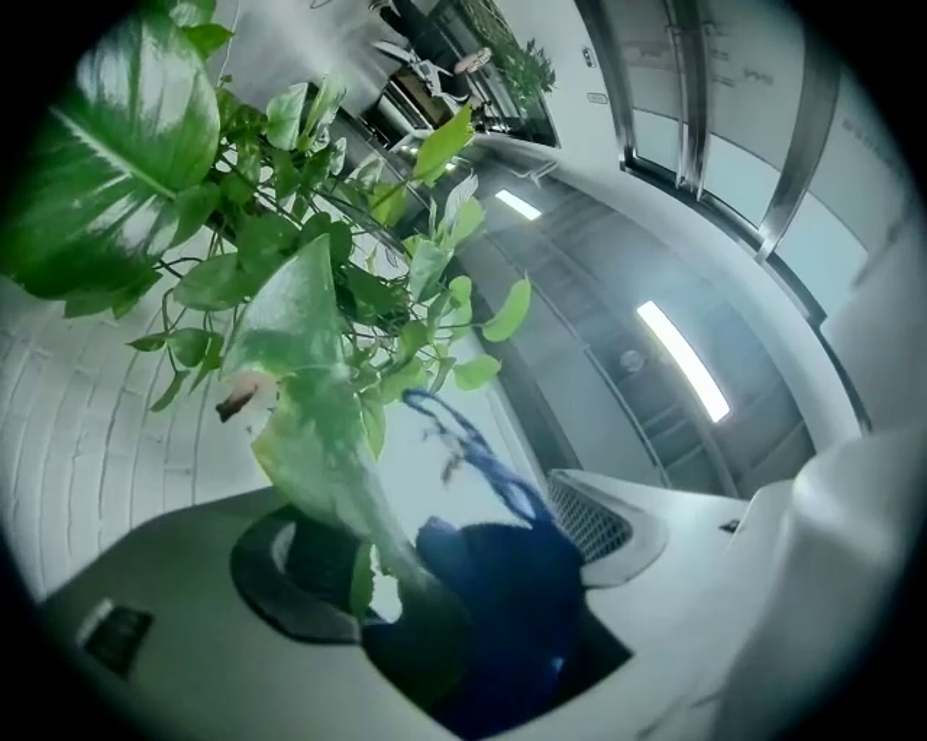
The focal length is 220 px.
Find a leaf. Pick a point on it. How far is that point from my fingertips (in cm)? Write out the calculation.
Where the fingertips would meet: pixel (475, 468), depth ≈ 11.0 cm
Leaf: pixel (500, 327), depth ≈ 49.4 cm
Ahead = object depth − fingertip depth = 49.4 − 11.0 = 38.4 cm
Right of the fingertips ≈ 8.3 cm
Down from the fingertips ≈ -14.7 cm
Straight-line distance = √(ahead² + right² + down²) = √(38.4² + 8.3² + (-14.7)²) = 41.9 cm
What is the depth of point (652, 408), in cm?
173.0
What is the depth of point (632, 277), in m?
2.204
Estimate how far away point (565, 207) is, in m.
2.937
